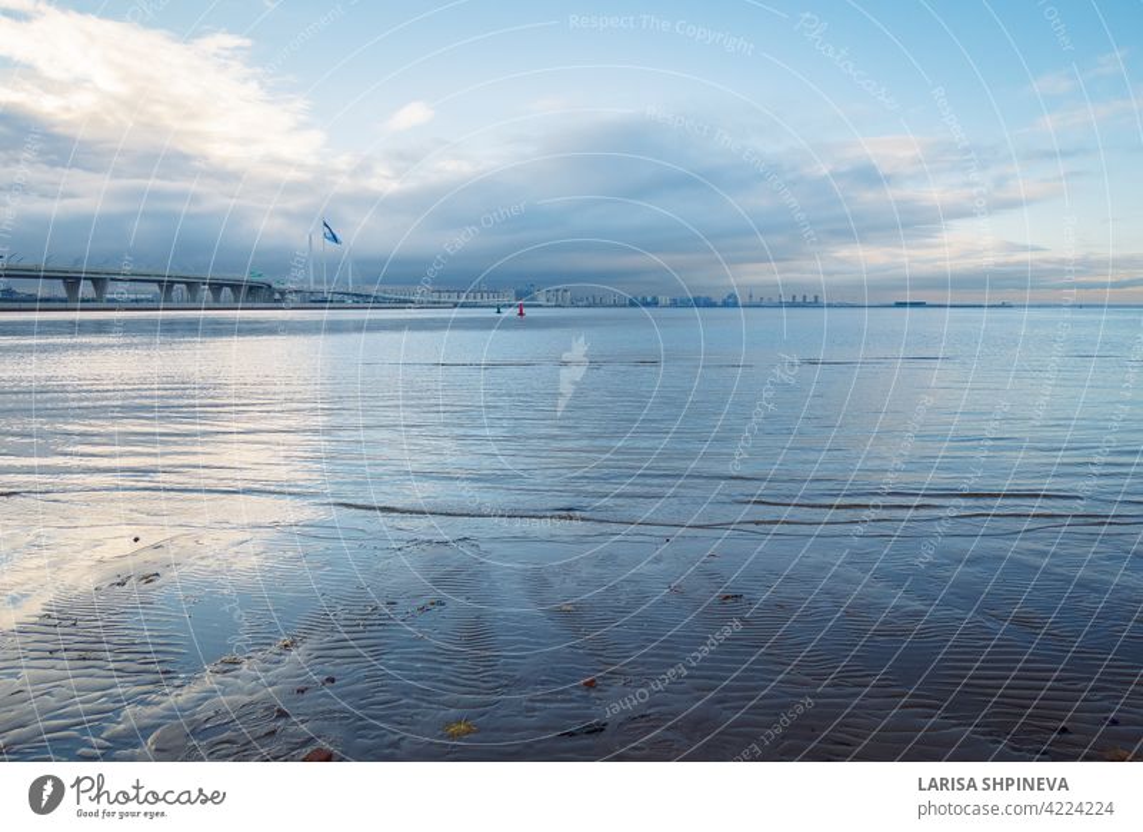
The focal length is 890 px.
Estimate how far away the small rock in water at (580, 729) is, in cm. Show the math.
Opposite edges: (558, 736), (608, 722)
Real size ~ 44.0 cm
Size in the image = sqrt((608 - 558)**2 + (736 - 722)**2) = 52 px
Depth = focal length * real size / size in the image = 890 * 44.0 / 52 = 753.1 cm
